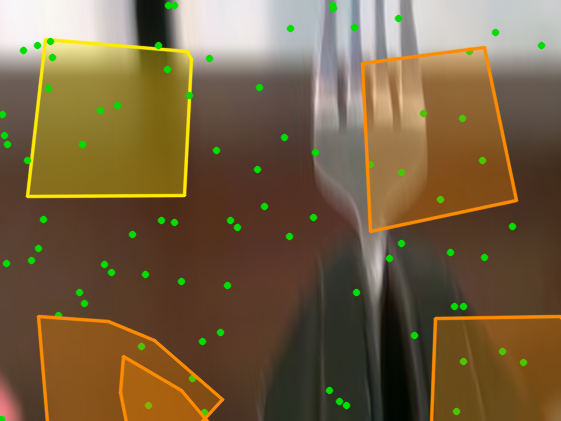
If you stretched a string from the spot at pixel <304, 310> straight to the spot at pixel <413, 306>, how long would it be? About 1.5 cm.
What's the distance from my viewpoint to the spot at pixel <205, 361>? About 28.9 cm.
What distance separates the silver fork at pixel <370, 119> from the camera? About 11.9 cm.
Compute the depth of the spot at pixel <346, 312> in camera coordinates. About 8.0 cm.
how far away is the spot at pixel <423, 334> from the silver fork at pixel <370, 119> About 5.5 cm.
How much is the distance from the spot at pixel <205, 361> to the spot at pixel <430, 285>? About 22.1 cm.
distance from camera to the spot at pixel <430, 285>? About 8.3 cm.
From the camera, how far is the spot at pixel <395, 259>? About 9.1 cm.
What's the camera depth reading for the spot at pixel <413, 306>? About 8.0 cm.
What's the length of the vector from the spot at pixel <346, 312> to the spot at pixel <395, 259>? About 1.5 cm.
